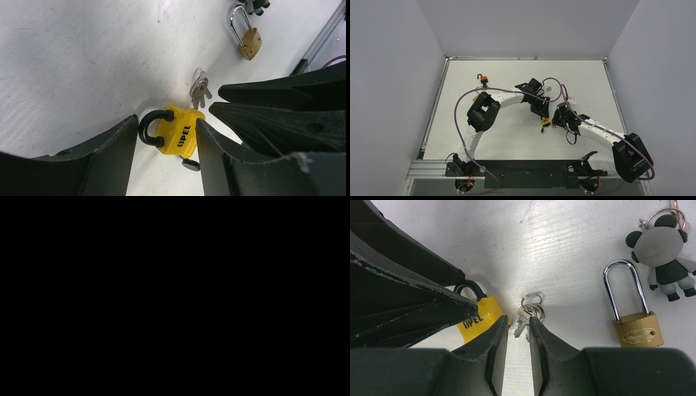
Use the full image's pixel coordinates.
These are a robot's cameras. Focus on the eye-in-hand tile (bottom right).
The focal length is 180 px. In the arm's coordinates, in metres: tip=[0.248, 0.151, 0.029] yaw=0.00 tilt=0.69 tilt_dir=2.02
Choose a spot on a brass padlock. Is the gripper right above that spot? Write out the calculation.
Brass padlock: at (637, 329)
Where the gripper would land: (527, 309)
Offset right in the picture ≈ 0.093 m
Offset up in the picture ≈ -0.002 m
Picture right, in the arm's axes = (cos(yaw), sin(yaw)) = (cos(0.00), sin(0.00)) = (1.000, 0.000)
Picture up, in the arm's axes = (-sin(yaw), cos(yaw)) = (0.000, 1.000)
Move = offset right × picture right + offset up × picture up = 0.093 × (1.000, 0.000) + (-0.002) × (0.000, 1.000) = (0.093, -0.002) m
Target = tip + move = (0.248, 0.151) + (0.093, -0.002) = (0.341, 0.149) m
Length of the move = √(0.093² + (-0.002)²) = 0.093 m
Lined up (within 0.02 m)? 0.093 ≥ 0.02, so no
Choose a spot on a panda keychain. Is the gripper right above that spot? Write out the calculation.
Panda keychain: at (663, 250)
Where the gripper would land: (527, 309)
Offset right in the picture ≈ 0.097 m
Offset up in the picture ≈ 0.057 m
Picture right, in the arm's axes = (cos(yaw), sin(yaw)) = (cos(0.00), sin(0.00)) = (1.000, 0.000)
Picture up, in the arm's axes = (-sin(yaw), cos(yaw)) = (0.000, 1.000)
Move = offset right × picture right + offset up × picture up = 0.097 × (1.000, 0.000) + 0.057 × (0.000, 1.000) = (0.097, 0.057) m
Target = tip + move = (0.248, 0.151) + (0.097, 0.057) = (0.345, 0.208) m
Length of the move = √(0.097² + 0.057²) = 0.113 m
Lined up (within 0.02 m)? 0.113 ≥ 0.02, so no
